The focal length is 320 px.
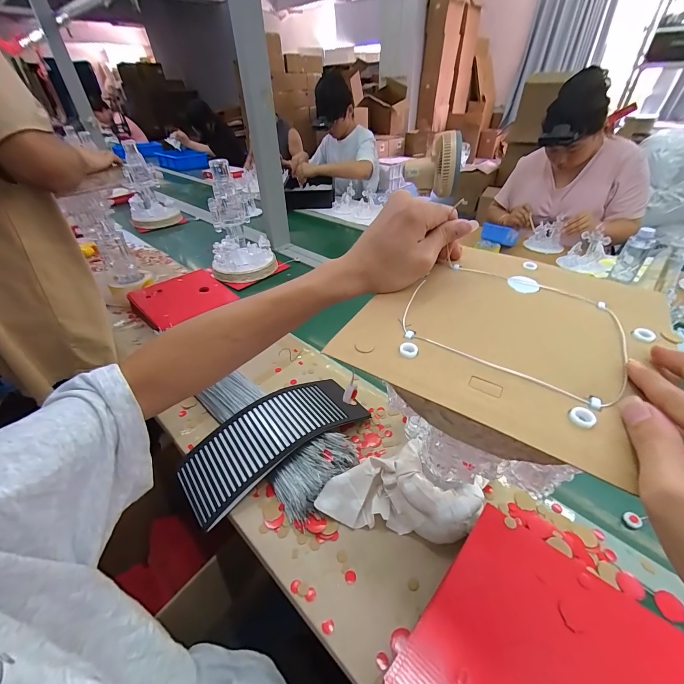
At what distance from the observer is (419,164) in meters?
1.19

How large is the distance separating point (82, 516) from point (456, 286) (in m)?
0.38

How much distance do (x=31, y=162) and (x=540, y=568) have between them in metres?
0.84

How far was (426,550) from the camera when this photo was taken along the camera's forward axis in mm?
426

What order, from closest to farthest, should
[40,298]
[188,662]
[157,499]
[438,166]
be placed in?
[188,662]
[40,298]
[157,499]
[438,166]

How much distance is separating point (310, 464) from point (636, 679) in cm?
39.2

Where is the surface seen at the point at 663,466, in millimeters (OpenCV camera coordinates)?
(149, 58, 150)

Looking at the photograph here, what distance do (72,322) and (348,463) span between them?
605 mm

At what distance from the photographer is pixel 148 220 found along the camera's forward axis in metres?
1.55

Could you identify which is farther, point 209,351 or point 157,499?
point 157,499

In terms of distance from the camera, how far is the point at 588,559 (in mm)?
412

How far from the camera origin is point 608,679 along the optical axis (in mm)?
297

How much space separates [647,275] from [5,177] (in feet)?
4.48

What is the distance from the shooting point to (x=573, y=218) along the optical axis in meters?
1.07

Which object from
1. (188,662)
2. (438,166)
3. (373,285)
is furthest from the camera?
(438,166)

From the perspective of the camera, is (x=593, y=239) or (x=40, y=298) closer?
(x=40, y=298)

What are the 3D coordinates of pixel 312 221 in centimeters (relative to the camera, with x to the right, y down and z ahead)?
(-15.1, -61.9, 165.1)

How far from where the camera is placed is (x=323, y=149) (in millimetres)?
1950

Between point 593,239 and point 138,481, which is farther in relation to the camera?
point 593,239

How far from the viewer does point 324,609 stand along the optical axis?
38.1 centimetres

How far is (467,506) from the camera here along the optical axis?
1.345 feet

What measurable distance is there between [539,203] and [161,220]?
167.7cm

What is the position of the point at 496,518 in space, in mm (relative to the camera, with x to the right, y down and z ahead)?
(196, 223, 407)
